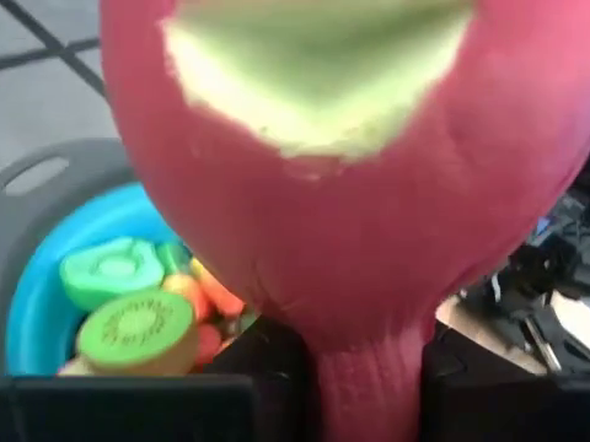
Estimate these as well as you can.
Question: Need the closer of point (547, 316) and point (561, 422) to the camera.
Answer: Point (561, 422)

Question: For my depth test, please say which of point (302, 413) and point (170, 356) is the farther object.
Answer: Point (170, 356)

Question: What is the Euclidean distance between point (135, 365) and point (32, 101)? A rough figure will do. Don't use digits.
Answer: One thousand seven hundred seventy-four millimetres

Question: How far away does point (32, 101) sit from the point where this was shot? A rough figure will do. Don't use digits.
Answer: One thousand five hundred forty-four millimetres

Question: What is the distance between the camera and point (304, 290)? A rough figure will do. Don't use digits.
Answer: Sixty-four millimetres

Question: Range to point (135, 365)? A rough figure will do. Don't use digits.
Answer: One hundred thirty-eight millimetres

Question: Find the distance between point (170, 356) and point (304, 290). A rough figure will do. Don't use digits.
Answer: One hundred three millimetres

